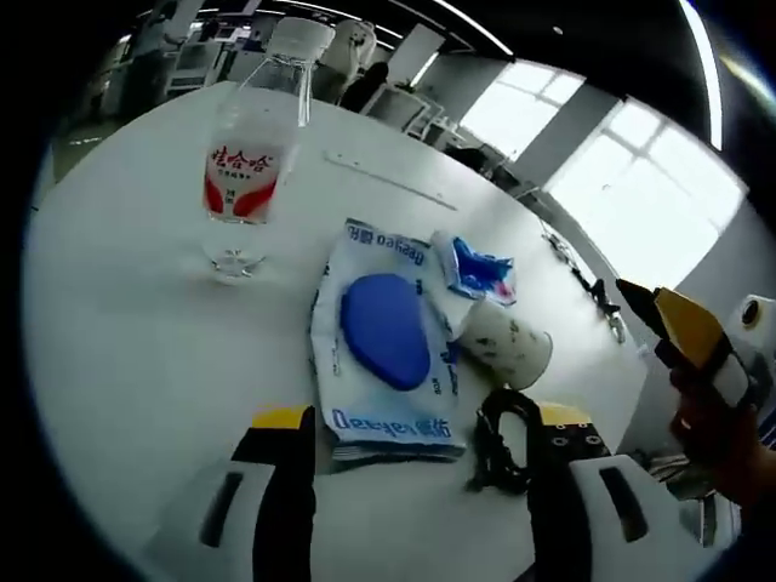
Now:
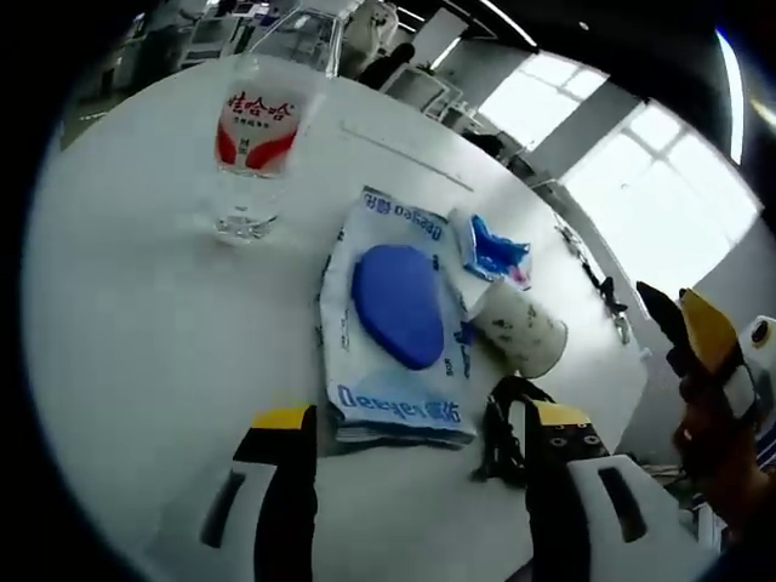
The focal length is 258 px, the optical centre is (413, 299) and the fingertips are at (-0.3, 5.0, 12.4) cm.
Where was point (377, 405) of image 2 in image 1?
[369, 426]
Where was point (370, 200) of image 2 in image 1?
[353, 232]
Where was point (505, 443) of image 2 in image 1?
[496, 453]
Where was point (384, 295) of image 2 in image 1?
[371, 323]
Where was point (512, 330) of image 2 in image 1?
[496, 346]
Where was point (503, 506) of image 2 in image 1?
[499, 513]
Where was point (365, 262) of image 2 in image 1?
[352, 293]
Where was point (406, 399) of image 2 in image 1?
[397, 419]
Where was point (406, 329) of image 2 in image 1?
[394, 353]
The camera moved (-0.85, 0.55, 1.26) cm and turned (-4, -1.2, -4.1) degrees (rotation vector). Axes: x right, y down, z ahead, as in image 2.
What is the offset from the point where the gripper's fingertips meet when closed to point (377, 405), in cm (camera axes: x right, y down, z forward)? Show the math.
In image 1: (369, 426)
Lens distortion: small
Without the rotation = (369, 426) rotated by (4, 1.2, 4.1) degrees = (368, 401)
Parallax in x = 368 - 377 = -9 px, too small to triangulate
Estimated depth ≈ 12.7 cm
Right of the camera ≈ -1.9 cm
Down from the camera ≈ 5.6 cm
From the fingertips = (right, down, depth) - fingertips = (-1.9, 5.6, 12.7) - (-0.3, 5.0, 12.4) = (-1.6, 0.6, 0.3) cm
Is that point where the fingertips would close? yes
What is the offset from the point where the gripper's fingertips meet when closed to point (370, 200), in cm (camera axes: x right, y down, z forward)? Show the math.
In image 1: (353, 232)
Lens distortion: small
Without the rotation = (353, 232) rotated by (4, 1.2, 4.1) degrees = (363, 209)
Parallax in y = 209 - 200 = 9 px, too small to triangulate
Estimated depth ≈ 22.8 cm
Right of the camera ≈ -4.0 cm
Down from the camera ≈ -9.3 cm
From the fingertips = (right, down, depth) - fingertips = (-4.0, -9.3, 22.8) - (-0.3, 5.0, 12.4) = (-3.7, -14.3, 10.4) cm
Is that point where the fingertips would close? no
